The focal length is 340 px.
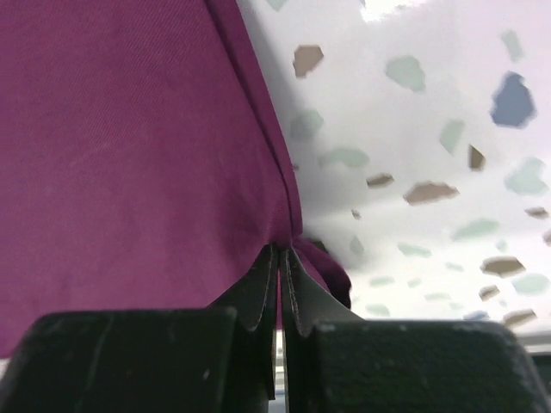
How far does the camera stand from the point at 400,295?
201 mm

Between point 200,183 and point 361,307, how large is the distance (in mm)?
133

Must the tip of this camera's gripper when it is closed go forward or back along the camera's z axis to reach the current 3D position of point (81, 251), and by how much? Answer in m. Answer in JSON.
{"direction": "forward", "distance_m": 0.029}

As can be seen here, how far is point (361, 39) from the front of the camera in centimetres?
9.9

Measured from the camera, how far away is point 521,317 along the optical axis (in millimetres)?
213

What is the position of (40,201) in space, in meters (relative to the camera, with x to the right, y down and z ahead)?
(-0.111, -0.005, 0.153)

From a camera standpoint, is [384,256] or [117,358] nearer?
[117,358]

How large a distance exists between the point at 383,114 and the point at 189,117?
0.067m

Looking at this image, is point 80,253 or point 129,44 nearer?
point 129,44

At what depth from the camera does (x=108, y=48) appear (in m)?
0.102

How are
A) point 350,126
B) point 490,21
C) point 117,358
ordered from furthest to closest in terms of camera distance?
point 350,126 > point 490,21 > point 117,358

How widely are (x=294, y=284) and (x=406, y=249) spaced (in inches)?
3.64

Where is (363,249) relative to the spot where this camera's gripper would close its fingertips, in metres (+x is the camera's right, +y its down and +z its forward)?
(0.042, 0.001, 0.021)

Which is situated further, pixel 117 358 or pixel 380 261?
pixel 380 261

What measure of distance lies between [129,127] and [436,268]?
161 mm

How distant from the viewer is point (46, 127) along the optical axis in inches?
4.88

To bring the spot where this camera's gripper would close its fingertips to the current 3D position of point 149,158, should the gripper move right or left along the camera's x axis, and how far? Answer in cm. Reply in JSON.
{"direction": "left", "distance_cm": 5.0}

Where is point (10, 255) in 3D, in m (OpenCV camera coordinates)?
(-0.149, 0.024, 0.184)

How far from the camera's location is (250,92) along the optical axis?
11.0 cm

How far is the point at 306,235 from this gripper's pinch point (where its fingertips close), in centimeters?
2.1

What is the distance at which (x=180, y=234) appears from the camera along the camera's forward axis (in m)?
0.162

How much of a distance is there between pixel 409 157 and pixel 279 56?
62 millimetres

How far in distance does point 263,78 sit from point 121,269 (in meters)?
0.137

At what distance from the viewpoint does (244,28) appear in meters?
0.097

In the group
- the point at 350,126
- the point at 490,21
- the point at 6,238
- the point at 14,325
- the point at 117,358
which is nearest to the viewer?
the point at 117,358

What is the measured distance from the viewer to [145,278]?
0.190m

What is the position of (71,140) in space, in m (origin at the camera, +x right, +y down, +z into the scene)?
(-0.081, -0.027, 0.128)
